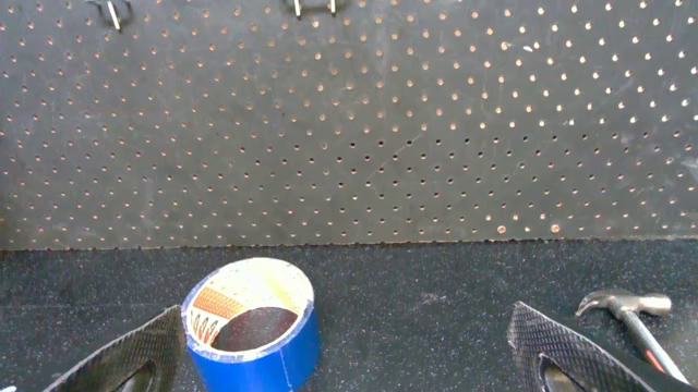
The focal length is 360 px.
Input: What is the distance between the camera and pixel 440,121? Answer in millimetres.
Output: 314
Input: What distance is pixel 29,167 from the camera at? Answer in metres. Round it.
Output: 0.36
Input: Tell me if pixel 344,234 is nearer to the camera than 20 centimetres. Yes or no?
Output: No
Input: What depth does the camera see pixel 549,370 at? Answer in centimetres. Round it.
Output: 8
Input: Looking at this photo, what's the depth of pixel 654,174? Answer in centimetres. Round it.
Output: 32
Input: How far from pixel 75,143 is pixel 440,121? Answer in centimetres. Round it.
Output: 35
